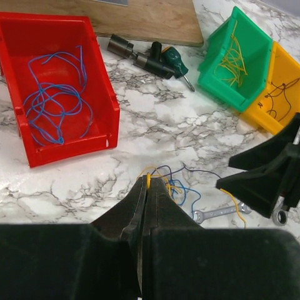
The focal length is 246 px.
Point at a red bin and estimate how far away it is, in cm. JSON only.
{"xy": [66, 150], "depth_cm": 31.7}
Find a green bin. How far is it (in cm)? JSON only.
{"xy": [216, 59], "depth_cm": 45.4}
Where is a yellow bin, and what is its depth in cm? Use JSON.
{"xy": [288, 66], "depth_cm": 57.1}
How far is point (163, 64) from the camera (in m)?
0.45
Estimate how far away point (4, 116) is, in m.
0.33
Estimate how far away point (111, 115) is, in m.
0.33
